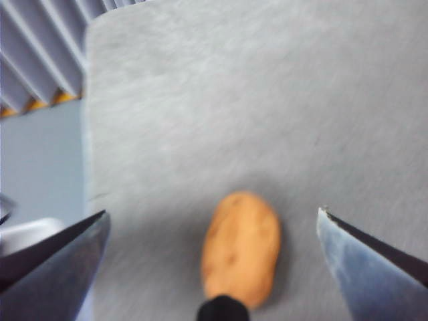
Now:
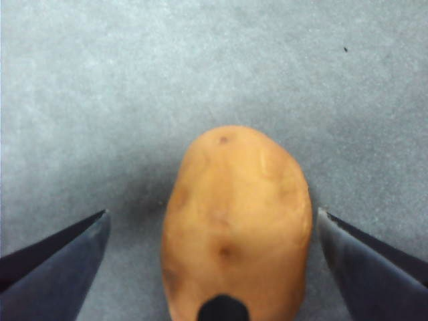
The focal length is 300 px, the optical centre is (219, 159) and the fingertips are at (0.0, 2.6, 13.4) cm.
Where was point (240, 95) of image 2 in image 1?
[249, 170]
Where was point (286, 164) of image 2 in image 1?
[265, 216]
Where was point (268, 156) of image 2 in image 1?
[256, 212]
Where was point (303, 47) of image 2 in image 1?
[289, 141]
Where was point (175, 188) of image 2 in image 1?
[209, 228]
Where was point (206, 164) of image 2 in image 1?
[225, 215]
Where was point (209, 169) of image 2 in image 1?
[226, 218]
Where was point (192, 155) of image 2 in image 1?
[219, 210]
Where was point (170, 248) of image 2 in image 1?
[205, 257]
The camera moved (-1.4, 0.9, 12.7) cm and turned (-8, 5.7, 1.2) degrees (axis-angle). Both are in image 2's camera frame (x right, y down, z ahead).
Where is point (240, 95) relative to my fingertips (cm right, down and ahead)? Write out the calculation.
Same point in image 1: (249, 170)
Lens distortion: small
Without the rotation = (249, 170) rotated by (8, -5.7, -1.2) degrees = (219, 128)
Shift in y = 128 - 95 = 33 px
Pixels from centre = 128 - 159 = -31 px
Depth = (focal length * move down - pixels from centre * move ahead) / shift = (300 * 0.9 - (-31) * 12.7) / 33 = (270 - (-393.7)) / 33 = 663.7 / 33 = 20.1 cm
Right of the camera = (x - centre x) * depth / focal length = (240 - 219) * 20.1 / 300 = 1.4 cm
Down from the camera = (y - centre y) * depth / focal length = (95 - 159) * 20.1 / 300 = -4.3 cm
From the fingertips = (right, down, depth) - fingertips = (1.4, -4.3, 20.1) - (0.0, 2.6, 13.4) = (1.4, -6.9, 6.7) cm
Between the fingers? no
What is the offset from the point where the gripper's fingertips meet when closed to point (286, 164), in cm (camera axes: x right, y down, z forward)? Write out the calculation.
Same point in image 1: (265, 216)
Lens distortion: small
Without the rotation = (265, 216) rotated by (8, -5.7, -1.2) degrees = (235, 172)
Shift in x = 235 - 286 = -51 px
Pixels from centre = 235 - 219 = 16 px
Depth = (focal length * move right - pixels from centre * move ahead) / shift = (300 * (-1.4) - 16 * 12.7) / (-51) = (-420 - 203.2) / (-51) = -623.2 / (-51) = 12.2 cm
Right of the camera = (x - centre x) * depth / focal length = (286 - 219) * 12.2 / 300 = 2.7 cm
Down from the camera = (y - centre y) * depth / focal length = (164 - 159) * 12.2 / 300 = 0.2 cm
From the fingertips = (right, down, depth) - fingertips = (2.7, 0.2, 12.2) - (0.0, 2.6, 13.4) = (2.7, -2.4, -1.2) cm
Between the fingers? no
